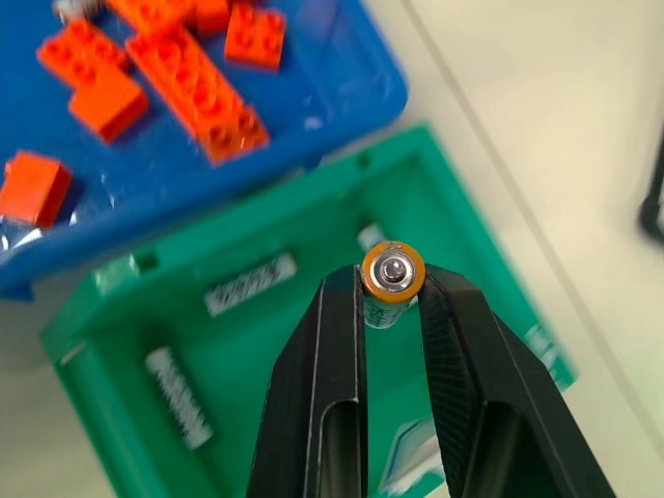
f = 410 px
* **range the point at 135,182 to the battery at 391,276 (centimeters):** 16.7
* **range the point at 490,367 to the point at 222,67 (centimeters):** 22.7
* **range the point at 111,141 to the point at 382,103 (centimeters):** 14.0
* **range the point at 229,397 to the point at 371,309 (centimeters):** 12.1
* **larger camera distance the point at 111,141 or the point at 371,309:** point at 111,141
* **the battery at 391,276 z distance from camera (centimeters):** 9.2
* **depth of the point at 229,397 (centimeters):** 19.5
